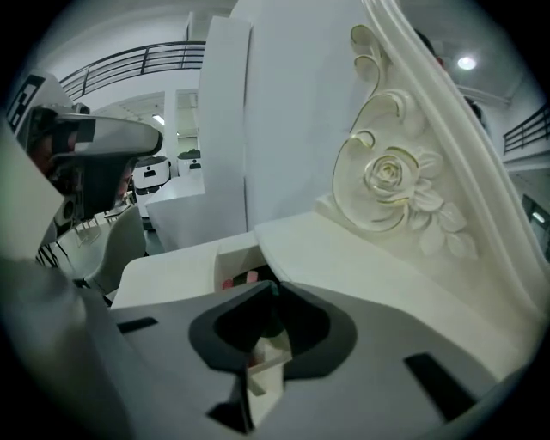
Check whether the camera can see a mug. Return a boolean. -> False
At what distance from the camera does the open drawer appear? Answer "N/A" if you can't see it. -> That's 167 millimetres.
